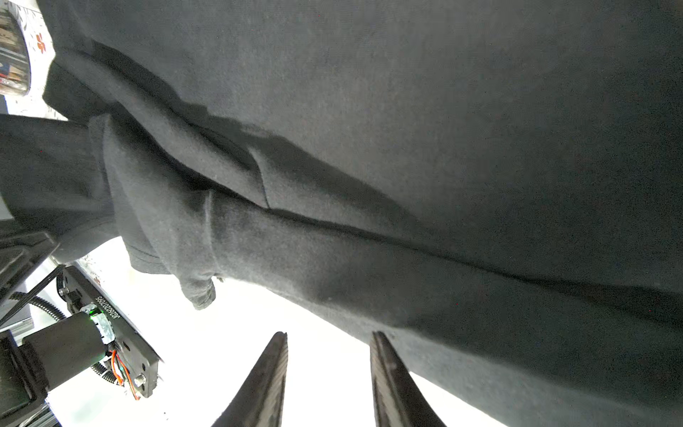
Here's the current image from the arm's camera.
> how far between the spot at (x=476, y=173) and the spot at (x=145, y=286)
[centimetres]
roughly 31.0 centimetres
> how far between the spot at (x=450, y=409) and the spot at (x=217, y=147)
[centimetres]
roughly 17.7 centimetres
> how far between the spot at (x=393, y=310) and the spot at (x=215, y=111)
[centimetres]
roughly 13.5 centimetres
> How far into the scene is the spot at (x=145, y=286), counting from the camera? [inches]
roughly 9.9 inches
